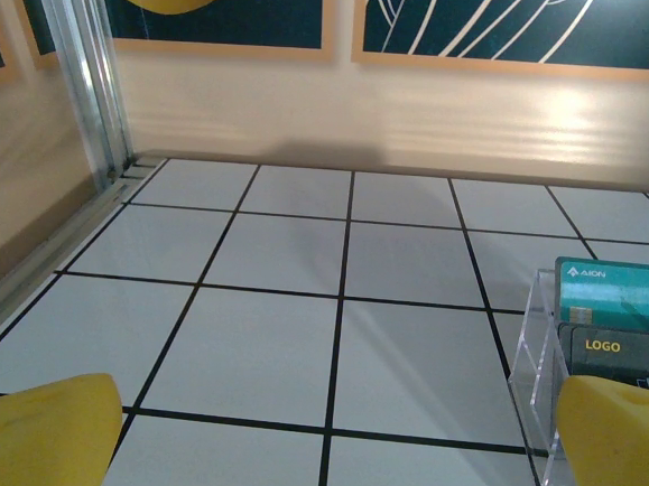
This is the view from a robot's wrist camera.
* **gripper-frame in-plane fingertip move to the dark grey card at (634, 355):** 13.6 cm to the right and 6.4 cm down
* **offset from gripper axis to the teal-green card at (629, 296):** 14.6 cm to the right and 5.1 cm down
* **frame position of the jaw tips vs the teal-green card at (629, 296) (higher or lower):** lower
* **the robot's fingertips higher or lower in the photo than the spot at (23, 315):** lower
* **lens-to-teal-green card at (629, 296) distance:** 21.8 cm
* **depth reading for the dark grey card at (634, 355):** 19.8 cm
